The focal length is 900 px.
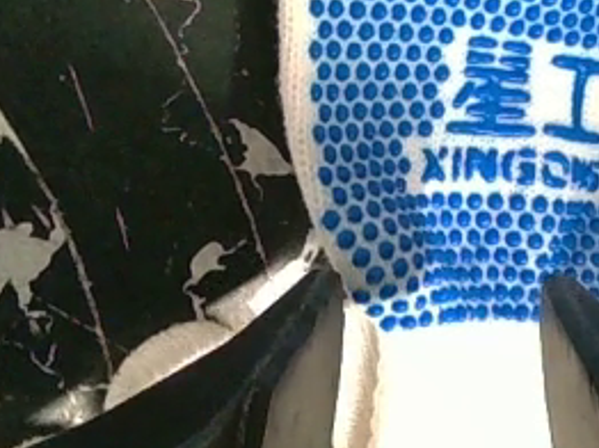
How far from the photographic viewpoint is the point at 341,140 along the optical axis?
15.3 cm

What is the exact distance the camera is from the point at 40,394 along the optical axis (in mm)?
148

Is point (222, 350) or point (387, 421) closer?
point (222, 350)

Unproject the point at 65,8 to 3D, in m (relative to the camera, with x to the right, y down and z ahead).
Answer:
(-0.034, -0.032, 0.137)

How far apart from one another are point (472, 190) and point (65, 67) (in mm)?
75

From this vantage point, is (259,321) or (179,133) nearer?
(259,321)

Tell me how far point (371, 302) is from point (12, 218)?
5.8cm

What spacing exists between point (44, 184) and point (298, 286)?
41 mm

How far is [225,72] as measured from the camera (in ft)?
0.491

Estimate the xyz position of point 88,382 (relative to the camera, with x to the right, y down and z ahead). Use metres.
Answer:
(-0.033, 0.025, 0.151)

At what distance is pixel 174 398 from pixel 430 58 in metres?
0.089

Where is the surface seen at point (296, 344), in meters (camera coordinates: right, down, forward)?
(0.000, 0.014, 0.110)

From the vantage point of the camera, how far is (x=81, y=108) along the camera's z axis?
141 mm

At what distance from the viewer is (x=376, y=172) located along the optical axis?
0.157 metres

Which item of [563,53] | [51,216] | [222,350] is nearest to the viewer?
[222,350]

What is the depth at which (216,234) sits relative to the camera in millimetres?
155

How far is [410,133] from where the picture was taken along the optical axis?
6.35 inches

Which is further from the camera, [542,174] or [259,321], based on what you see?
[542,174]

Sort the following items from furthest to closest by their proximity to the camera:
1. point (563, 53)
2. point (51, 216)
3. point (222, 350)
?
point (563, 53)
point (51, 216)
point (222, 350)

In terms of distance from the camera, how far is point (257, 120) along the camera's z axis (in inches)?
6.06

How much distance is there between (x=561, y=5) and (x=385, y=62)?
0.039m

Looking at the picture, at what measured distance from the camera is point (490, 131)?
168 millimetres

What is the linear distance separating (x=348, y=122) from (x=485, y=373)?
5.7cm
